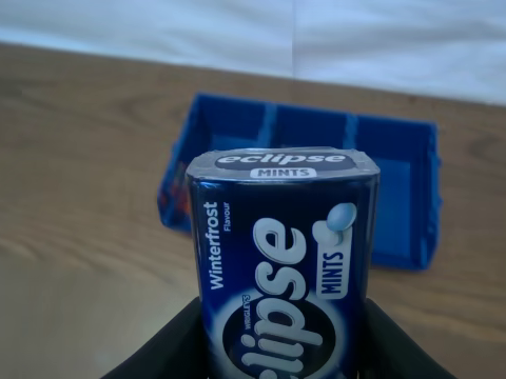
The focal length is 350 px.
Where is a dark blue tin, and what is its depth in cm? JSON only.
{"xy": [284, 264], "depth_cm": 7.0}
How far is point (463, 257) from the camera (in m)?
0.42
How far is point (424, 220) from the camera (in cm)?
37.4
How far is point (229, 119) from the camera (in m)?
0.46
